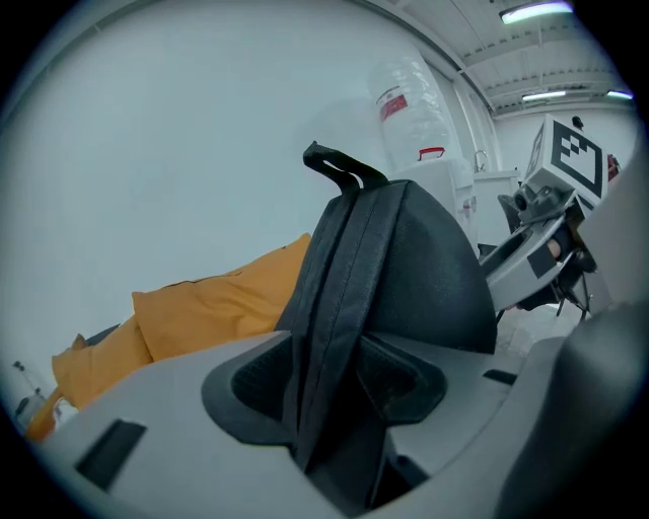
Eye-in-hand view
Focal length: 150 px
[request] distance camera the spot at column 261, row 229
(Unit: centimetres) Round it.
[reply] About 50 cm
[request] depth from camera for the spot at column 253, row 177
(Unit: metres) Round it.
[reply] About 0.46 m
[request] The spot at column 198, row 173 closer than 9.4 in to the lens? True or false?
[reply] False
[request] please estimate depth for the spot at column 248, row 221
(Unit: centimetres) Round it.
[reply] About 48 cm
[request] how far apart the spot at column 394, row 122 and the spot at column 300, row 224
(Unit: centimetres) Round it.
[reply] About 59 cm
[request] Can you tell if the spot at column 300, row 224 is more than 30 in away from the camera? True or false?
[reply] False
